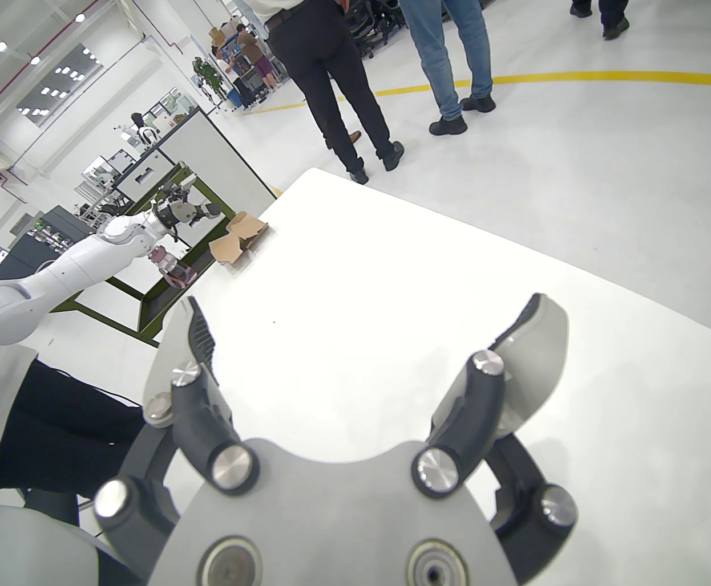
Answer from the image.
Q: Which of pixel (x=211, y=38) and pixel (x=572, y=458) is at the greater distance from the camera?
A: pixel (x=211, y=38)
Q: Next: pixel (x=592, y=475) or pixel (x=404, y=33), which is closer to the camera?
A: pixel (x=592, y=475)
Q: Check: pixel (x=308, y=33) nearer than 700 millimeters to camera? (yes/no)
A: no
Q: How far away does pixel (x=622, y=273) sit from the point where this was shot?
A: 769 millimeters
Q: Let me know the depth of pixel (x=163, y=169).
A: 1381 millimeters
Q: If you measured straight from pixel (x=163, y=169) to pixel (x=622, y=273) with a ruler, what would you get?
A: 2061 millimeters
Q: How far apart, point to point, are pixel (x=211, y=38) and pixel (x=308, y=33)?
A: 4691 millimeters
